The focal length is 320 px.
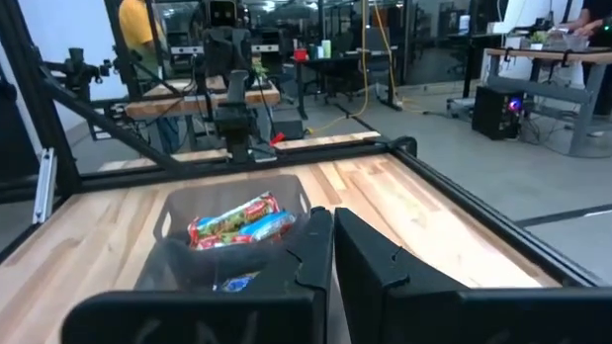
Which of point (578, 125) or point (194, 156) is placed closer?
point (194, 156)

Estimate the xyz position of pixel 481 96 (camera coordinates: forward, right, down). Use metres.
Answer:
(3.401, 1.876, -0.806)

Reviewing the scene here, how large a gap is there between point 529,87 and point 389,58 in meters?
1.933

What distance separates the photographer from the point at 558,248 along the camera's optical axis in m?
1.709

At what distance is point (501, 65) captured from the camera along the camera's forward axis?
3.606 meters

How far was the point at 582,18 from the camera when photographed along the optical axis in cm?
304.3

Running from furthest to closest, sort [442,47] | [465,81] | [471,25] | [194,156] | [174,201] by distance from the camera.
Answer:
[442,47]
[465,81]
[471,25]
[194,156]
[174,201]

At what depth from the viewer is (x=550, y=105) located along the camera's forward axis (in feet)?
10.679

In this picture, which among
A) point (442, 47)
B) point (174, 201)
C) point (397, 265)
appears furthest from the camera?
point (442, 47)

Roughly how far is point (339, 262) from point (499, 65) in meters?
4.303

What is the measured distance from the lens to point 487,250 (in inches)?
17.33

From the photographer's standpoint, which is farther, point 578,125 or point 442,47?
point 442,47

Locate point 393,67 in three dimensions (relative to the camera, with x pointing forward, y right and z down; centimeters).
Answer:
(489.6, 132.9, -159.2)

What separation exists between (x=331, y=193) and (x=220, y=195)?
0.217 metres

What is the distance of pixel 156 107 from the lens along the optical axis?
1.606 m

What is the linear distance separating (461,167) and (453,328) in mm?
2997

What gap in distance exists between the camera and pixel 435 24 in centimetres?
468.6

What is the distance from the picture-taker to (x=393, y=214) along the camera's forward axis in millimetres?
541

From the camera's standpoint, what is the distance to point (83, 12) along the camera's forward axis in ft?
9.950

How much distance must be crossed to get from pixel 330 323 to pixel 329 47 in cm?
421.1

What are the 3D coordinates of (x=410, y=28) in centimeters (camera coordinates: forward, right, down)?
(468.9, 154.0, -211.1)

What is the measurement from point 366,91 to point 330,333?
4.978 metres

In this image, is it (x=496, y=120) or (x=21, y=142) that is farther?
(x=496, y=120)
